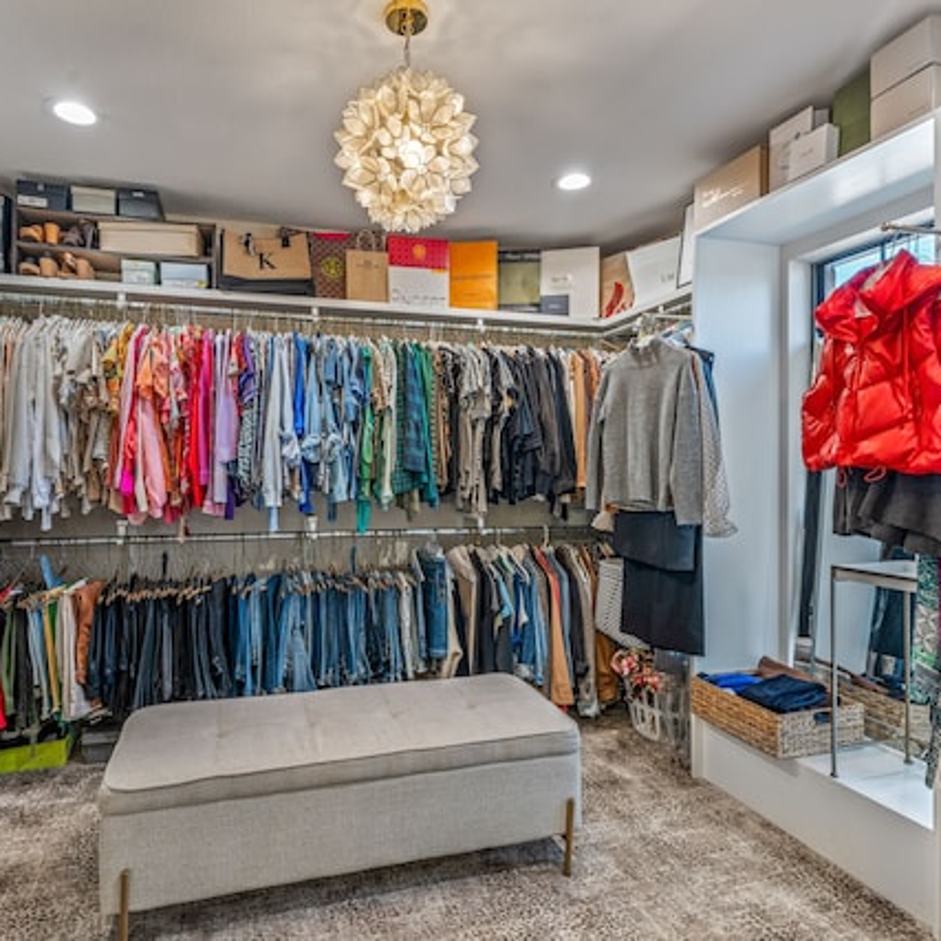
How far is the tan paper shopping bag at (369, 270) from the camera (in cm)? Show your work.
Edges: (366, 229), (366, 302)
Physical size ≈ 37.8 cm
Size in the image = 302 - 229 = 73 px
Focal length ≈ 620 px
Distance from the camera = focal length * physical size / size in the image = 620 * 37.8 / 73 = 321.0 cm
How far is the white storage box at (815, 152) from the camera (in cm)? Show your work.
Edges: (836, 126), (787, 181)
Physical size ≈ 26.1 cm
Size in the image = sqrt((836 - 787)^2 + (181 - 126)^2) = 74 px
Distance from the camera = focal length * physical size / size in the image = 620 * 26.1 / 74 = 218.7 cm
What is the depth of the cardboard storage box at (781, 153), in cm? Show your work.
Edges: (826, 107), (768, 189)
Physical size ≈ 37.4 cm
Size in the image = sqrt((826 - 768)^2 + (189 - 107)^2) = 100 px
Distance from the camera = focal length * physical size / size in the image = 620 * 37.4 / 100 = 231.9 cm
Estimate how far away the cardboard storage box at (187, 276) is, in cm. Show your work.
Edges: (159, 274), (210, 275)
Physical size ≈ 24.7 cm
Size in the image = sqrt((210 - 159)^2 + (275 - 274)^2) = 51 px
Distance from the camera = focal length * physical size / size in the image = 620 * 24.7 / 51 = 300.3 cm
